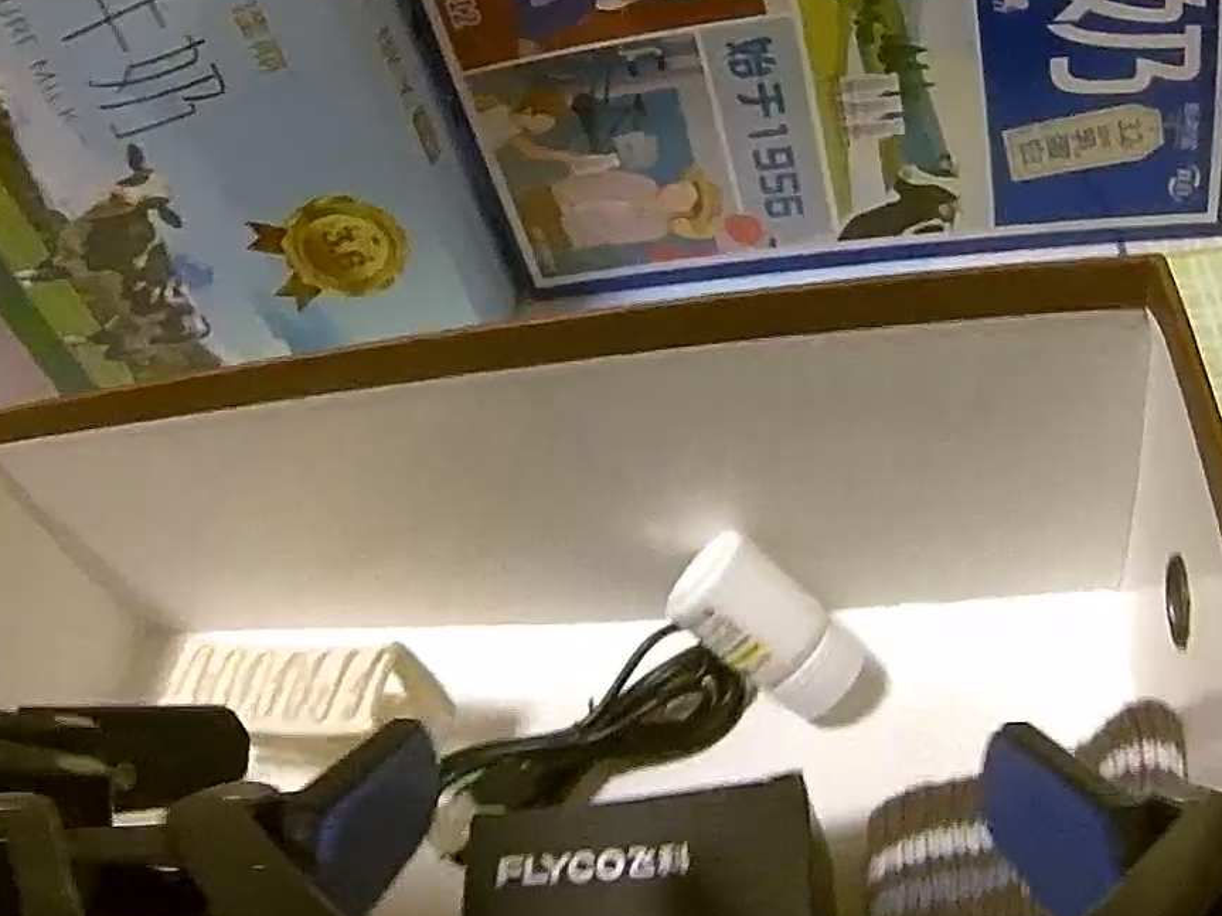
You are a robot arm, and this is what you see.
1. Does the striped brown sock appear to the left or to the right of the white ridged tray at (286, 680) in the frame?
right
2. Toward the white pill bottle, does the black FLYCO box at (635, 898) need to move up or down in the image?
up
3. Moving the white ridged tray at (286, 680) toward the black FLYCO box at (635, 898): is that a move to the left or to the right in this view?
right
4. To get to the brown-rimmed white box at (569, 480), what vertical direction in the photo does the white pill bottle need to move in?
up
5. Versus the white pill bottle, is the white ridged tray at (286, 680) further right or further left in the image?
left
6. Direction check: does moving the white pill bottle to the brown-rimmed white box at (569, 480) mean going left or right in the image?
left
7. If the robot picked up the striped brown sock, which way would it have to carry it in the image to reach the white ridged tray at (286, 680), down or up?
up
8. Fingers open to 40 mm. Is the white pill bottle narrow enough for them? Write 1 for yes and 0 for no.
1
